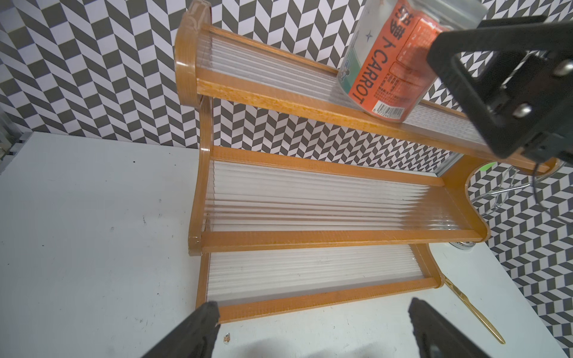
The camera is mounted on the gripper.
Q: The gripper tips — how far from the container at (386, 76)?
[A] 0.28 m
[B] 0.47 m
[C] 0.16 m
[D] 0.10 m
A: C
Q: Robot, how far up or down in your own frame do you need to shift to line up with the lid?
[A] up 0.13 m
[B] down 0.13 m
A: A
Q: Ignoring left-right and up-down, how far ahead of the fingers along the gripper's pointing direction is the lid?
[A] 0.11 m
[B] 0.20 m
A: A
Q: Operator check: the lid left or right of TCP?
[A] left
[B] right
A: B
